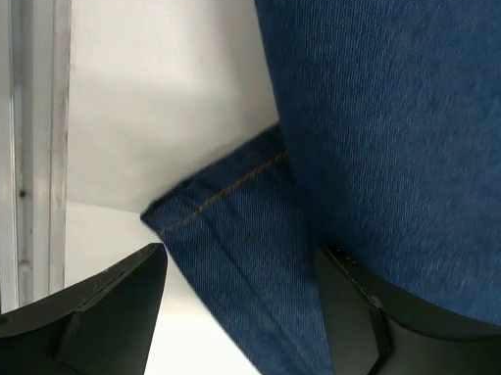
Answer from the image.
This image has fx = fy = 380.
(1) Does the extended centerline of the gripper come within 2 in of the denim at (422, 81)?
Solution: No
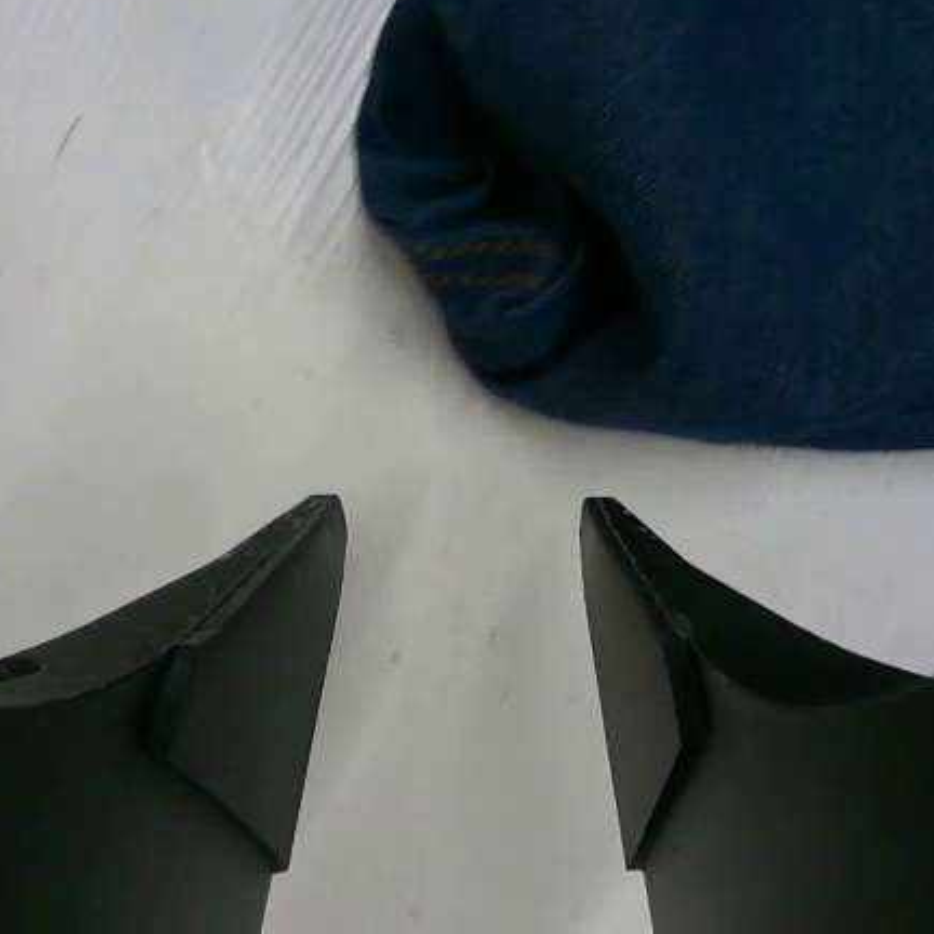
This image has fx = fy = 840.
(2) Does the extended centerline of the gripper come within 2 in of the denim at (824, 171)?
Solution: No
